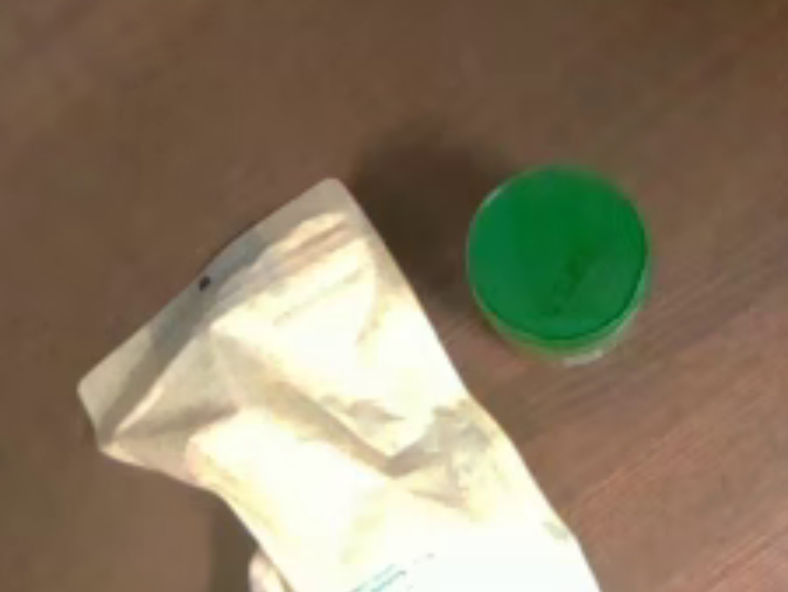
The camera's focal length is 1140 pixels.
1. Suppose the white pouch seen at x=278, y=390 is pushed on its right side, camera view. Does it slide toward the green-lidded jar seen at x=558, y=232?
no
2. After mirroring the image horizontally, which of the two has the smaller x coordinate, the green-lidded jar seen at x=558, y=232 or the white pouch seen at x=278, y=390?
the green-lidded jar
